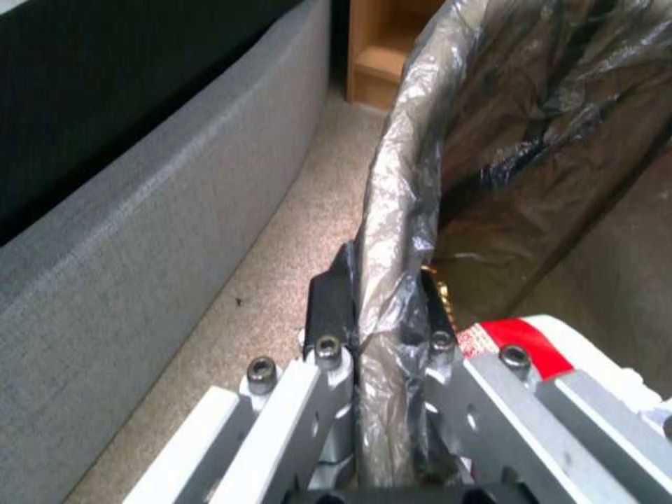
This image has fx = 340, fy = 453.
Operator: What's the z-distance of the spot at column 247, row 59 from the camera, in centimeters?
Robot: 47.8
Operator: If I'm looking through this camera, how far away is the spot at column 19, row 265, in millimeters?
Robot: 273
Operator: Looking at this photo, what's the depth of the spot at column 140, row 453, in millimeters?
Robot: 395
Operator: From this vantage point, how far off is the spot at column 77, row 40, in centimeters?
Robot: 25.8
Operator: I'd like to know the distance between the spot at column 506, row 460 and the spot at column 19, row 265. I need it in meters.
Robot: 0.354
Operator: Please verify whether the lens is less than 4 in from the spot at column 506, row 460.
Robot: yes
